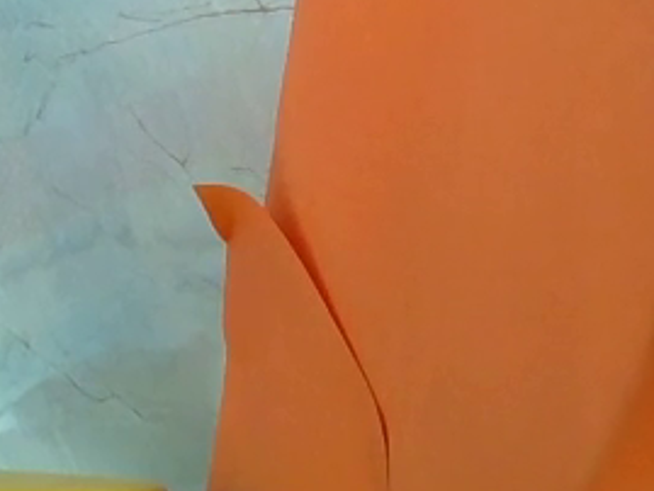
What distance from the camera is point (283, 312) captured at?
5.25 inches

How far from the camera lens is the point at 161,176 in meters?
0.17

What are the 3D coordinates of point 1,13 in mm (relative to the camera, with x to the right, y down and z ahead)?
(-65, -47, 193)

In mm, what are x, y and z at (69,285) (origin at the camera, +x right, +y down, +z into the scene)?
(-58, 9, 219)

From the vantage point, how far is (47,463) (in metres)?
0.28

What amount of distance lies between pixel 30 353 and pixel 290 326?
5.63 inches

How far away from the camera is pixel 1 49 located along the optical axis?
0.653 feet

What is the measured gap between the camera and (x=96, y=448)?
247mm

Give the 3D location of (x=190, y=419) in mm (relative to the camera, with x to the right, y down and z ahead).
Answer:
(-28, 36, 201)

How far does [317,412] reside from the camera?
12.8 centimetres

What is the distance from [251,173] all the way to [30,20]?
0.212 feet

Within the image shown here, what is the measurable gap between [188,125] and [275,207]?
3.0 centimetres

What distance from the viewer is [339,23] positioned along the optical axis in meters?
0.11

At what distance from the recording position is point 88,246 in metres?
0.20

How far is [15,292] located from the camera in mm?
245

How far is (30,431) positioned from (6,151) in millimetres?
96

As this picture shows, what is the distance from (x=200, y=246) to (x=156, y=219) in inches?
0.49
